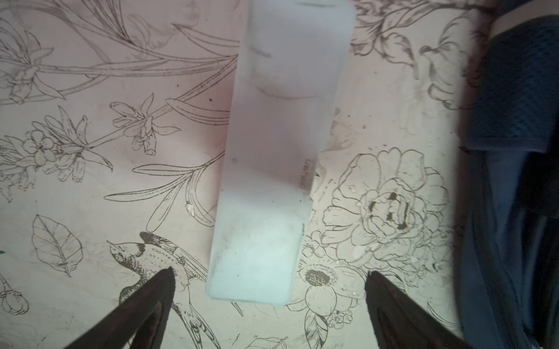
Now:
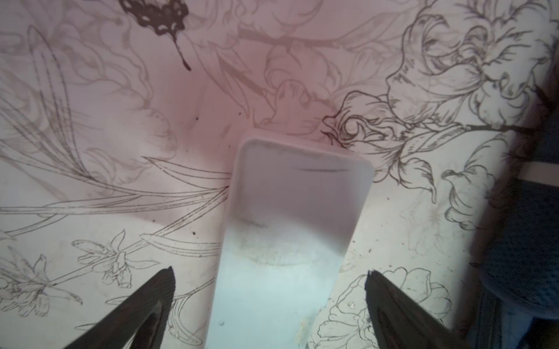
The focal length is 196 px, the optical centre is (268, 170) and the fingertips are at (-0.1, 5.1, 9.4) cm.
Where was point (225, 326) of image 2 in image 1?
[237, 163]
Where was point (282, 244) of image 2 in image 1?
[285, 75]
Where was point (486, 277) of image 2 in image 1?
[470, 140]
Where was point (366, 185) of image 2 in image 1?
[351, 24]
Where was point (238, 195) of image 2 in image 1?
[249, 24]
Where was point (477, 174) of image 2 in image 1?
[451, 51]
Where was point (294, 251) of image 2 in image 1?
[296, 83]
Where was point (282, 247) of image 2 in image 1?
[286, 78]
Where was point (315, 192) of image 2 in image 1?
[310, 28]
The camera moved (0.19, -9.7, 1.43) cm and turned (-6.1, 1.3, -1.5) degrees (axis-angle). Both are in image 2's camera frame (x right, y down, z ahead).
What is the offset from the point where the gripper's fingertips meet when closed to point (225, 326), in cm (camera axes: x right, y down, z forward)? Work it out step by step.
Same point in image 1: (237, 163)
Lens distortion: small
Without the rotation = (237, 163) rotated by (6.1, -1.3, 1.5) degrees = (233, 141)
Disparity in y = 141 - 326 = -185 px
Pixels from centre = 141 - 170 = -29 px
Depth = (focal length · move down - pixels from centre · move ahead) / disparity = (196 · (-9.7) - (-29) · 1.43) / (-185) = (-1901.2 - (-41.47)) / (-185) = -1859.73 / (-185) = 10.1 cm
Right of the camera ≈ -2.2 cm
Down from the camera ≈ 7.5 cm
From the fingertips = (right, down, depth) - fingertips = (-2.2, 7.5, 10.1) - (-0.1, 5.1, 9.4) = (-2.1, 2.4, 0.7) cm
If I closed now, would that point be between the fingertips? no
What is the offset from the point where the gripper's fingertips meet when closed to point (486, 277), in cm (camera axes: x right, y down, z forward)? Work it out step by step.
Same point in image 1: (470, 140)
Lens distortion: small
Without the rotation = (470, 140) rotated by (6.1, -1.3, 1.5) degrees = (466, 124)
Disparity in y = 124 - 277 = -153 px
Pixels from centre = 124 - 170 = -46 px
Depth = (focal length · move down - pixels from centre · move ahead) / disparity = (196 · (-9.7) - (-46) · 1.43) / (-153) = (-1901.2 - (-65.78)) / (-153) = -1835.42 / (-153) = 12.0 cm
Right of the camera ≈ 13.3 cm
Down from the camera ≈ 6.1 cm
From the fingertips = (right, down, depth) - fingertips = (13.3, 6.1, 12.0) - (-0.1, 5.1, 9.4) = (13.4, 1.0, 2.6) cm
If I closed now, would that point be between the fingertips? no
